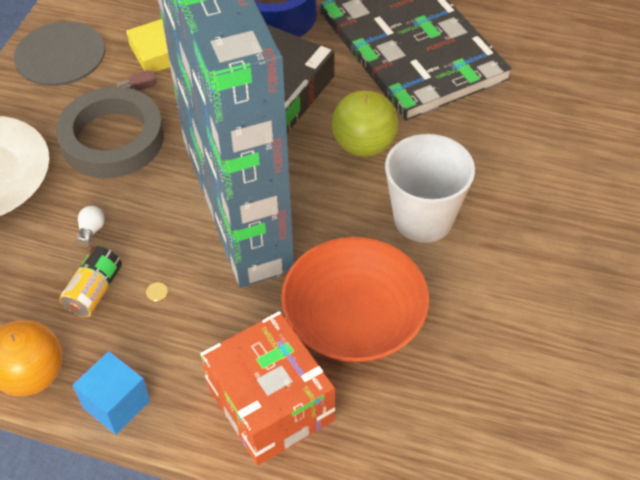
Say the depth of the coaster seen at column 59, row 53. Answer in centimeters. It's about 112.1 centimetres away.
What's the camera depth reading for the bowl seen at column 355, row 299 (centimeters)? 91.5 centimetres or so.
Which object has the greater depth, the cube seen at column 112, row 392 or the cup seen at column 427, row 178? The cup is the more distant one.
Checking: how far is the surface at column 7, row 26 from my camera right now (centimeters)? 246.3 centimetres, roughly.
